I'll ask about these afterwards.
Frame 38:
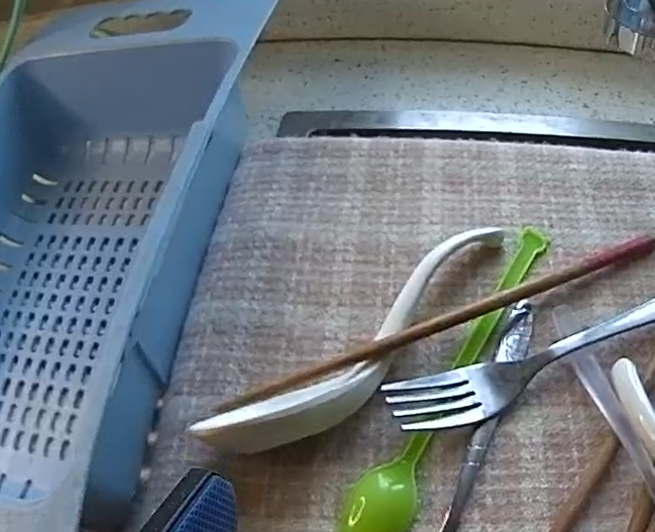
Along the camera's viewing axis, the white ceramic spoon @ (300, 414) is 7.4 inches out.
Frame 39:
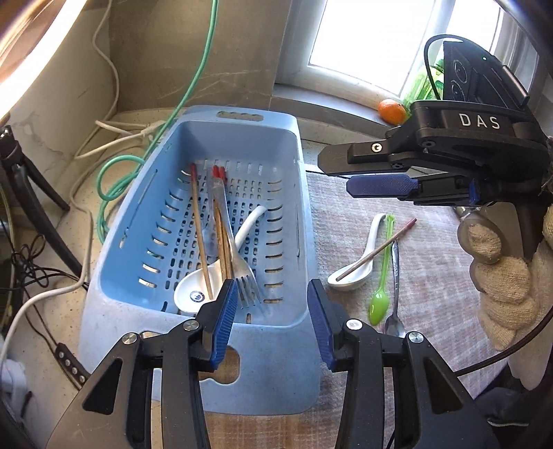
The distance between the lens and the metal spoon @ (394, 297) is 8.3 inches.
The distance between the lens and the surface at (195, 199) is 10.1 inches.
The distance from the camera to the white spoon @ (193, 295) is 7.1 inches.
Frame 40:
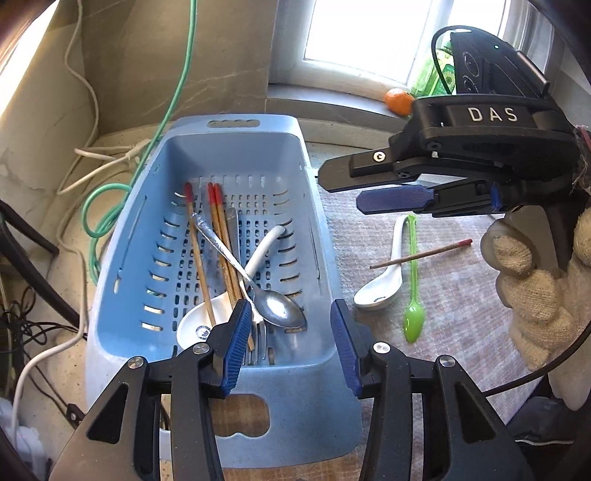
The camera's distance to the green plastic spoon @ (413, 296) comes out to 8.1 inches.
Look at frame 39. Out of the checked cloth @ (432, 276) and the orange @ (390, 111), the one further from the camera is the orange.
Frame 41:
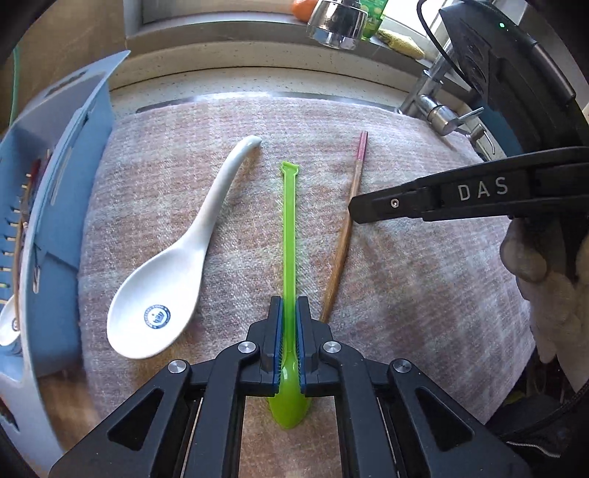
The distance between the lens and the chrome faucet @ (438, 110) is 8.9 inches.
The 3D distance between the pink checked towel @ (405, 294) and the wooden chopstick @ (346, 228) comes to 2.5 inches.
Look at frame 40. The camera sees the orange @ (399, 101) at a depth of 14.9 inches.
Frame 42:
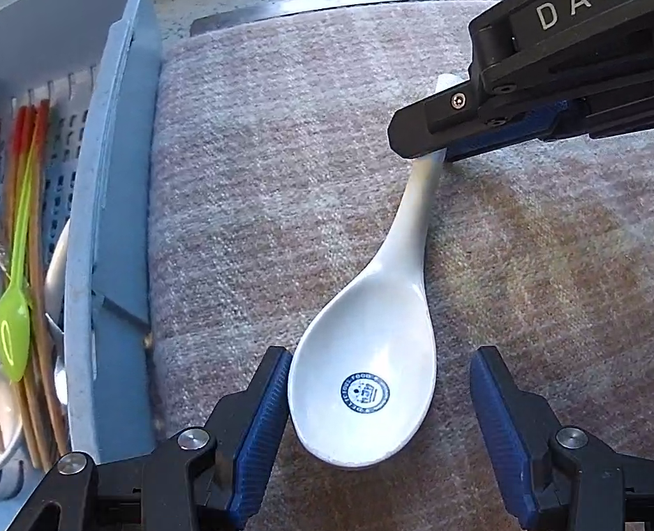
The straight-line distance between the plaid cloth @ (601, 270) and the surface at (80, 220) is 7.1 inches.
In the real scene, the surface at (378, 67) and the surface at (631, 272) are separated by 5.7 inches, point to point.
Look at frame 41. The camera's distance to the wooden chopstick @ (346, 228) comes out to 5.9 inches.
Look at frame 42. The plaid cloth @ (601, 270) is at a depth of 5.7 inches.
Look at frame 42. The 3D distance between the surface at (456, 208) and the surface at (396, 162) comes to 1.2 inches.
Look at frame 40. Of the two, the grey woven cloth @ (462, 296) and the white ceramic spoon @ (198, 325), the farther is the grey woven cloth.
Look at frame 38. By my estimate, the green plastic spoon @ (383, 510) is 6.8 inches from the camera.
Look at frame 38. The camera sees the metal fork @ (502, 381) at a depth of 7.8 inches.
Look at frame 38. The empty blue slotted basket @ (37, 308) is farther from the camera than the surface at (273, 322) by 1.8 inches.
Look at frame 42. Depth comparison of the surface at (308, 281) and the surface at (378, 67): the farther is the surface at (378, 67).
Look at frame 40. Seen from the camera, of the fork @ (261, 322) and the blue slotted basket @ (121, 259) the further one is the fork.
